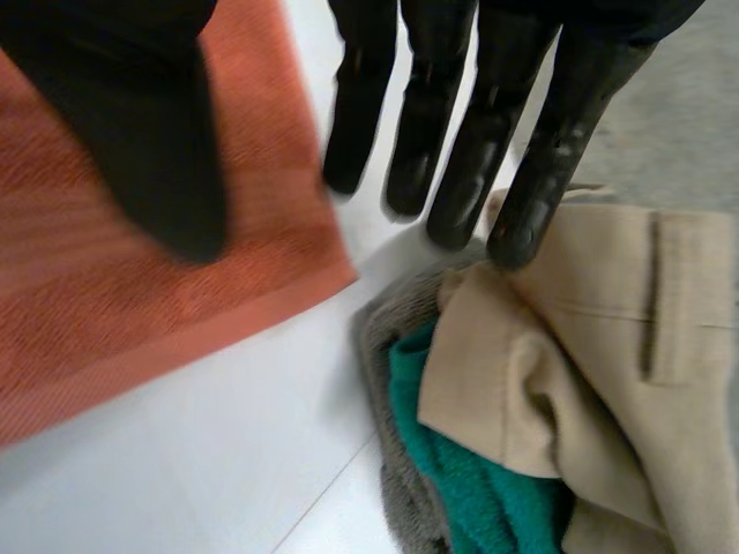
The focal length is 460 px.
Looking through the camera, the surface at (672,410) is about sixteen centimetres away.
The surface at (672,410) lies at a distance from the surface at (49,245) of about twenty-two centimetres.
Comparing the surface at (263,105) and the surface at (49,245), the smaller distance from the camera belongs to the surface at (49,245).
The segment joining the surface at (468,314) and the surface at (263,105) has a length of fifteen centimetres.
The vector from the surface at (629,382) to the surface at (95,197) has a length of twenty centimetres.
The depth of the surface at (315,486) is twenty-three centimetres.
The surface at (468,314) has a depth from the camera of twenty centimetres.
